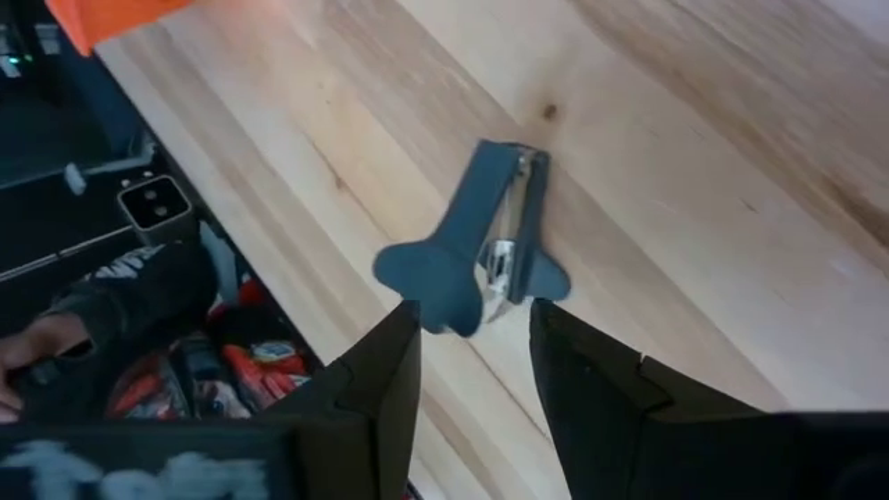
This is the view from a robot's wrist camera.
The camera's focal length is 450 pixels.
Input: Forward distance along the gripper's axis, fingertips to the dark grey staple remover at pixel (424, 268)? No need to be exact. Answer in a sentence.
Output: In the pointing direction, the distance still to close between the jaws and the dark grey staple remover at pixel (424, 268) is 1 cm.
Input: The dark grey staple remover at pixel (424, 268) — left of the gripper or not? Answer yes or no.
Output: yes
